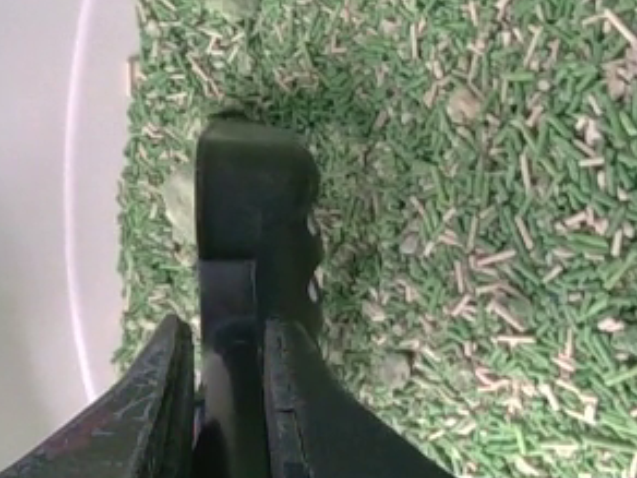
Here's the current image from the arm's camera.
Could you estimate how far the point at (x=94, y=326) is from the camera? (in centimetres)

It's about 31.4 cm away.

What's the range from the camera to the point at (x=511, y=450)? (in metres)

About 0.215 m.

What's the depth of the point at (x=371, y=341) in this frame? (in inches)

The point at (x=371, y=341) sits about 9.4 in away.

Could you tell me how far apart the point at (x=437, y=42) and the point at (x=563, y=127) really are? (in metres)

Roughly 0.046 m.

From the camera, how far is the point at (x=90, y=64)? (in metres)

That's 0.282 m.

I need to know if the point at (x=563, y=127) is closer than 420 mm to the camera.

yes

